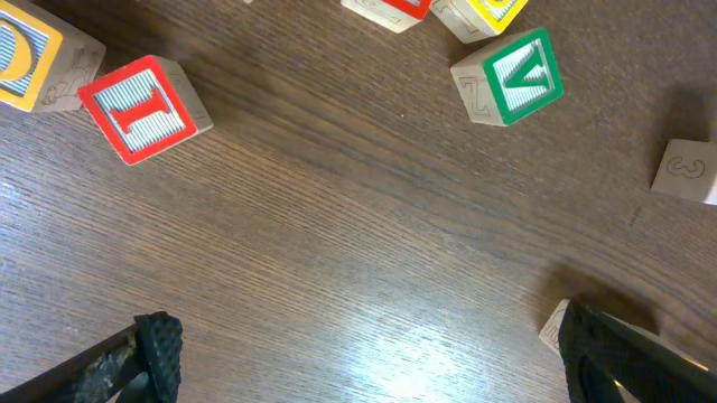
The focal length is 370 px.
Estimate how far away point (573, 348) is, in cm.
8.1
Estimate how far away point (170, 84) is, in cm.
12.8
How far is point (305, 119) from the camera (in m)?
0.17
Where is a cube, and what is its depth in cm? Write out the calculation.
Location: (506, 77)
Endpoints: (494, 42), (525, 115)
Size in pixels = √((525 - 494)² + (115 - 42)²) = 79 px
Actual size ≈ 3.3 cm
Depth = focal length · actual size / size in pixels = 370 · 3.3 / 79 = 15.5 cm
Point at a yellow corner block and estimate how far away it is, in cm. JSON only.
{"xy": [18, 68], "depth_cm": 11.8}
